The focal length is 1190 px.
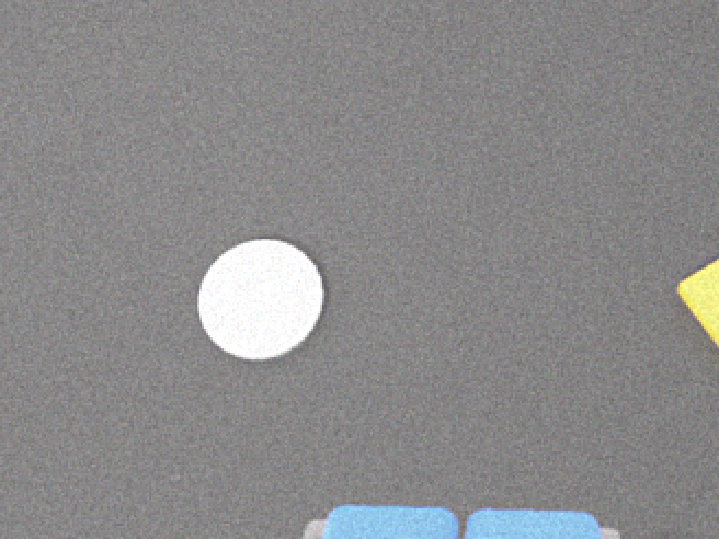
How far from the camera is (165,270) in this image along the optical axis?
0.742ft

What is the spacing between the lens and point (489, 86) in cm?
23.3

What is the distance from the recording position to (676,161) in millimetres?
222

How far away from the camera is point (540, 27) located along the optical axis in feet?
0.776

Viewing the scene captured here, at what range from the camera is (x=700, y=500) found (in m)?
0.198
